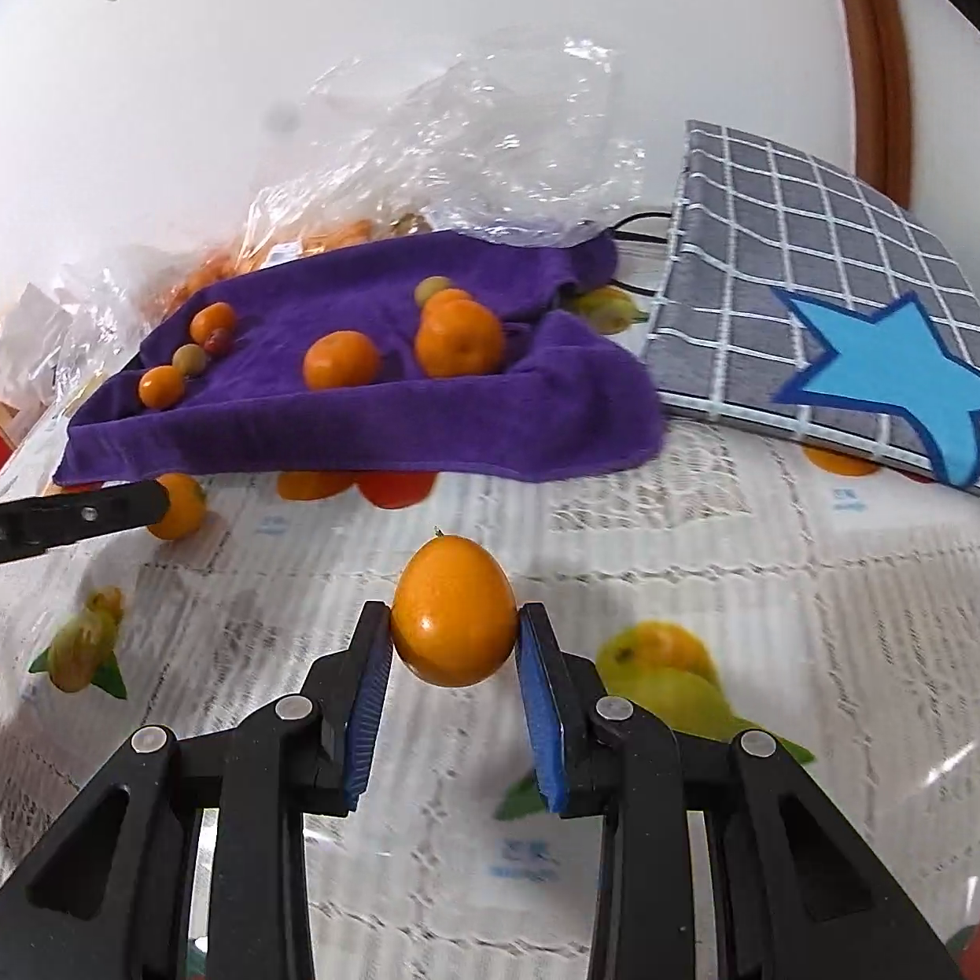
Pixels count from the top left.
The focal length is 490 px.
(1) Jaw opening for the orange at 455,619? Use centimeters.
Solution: 3.4
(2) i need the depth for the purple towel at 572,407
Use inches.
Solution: 7.0
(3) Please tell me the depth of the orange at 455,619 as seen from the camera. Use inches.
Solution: 4.3
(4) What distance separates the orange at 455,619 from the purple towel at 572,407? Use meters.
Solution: 0.102
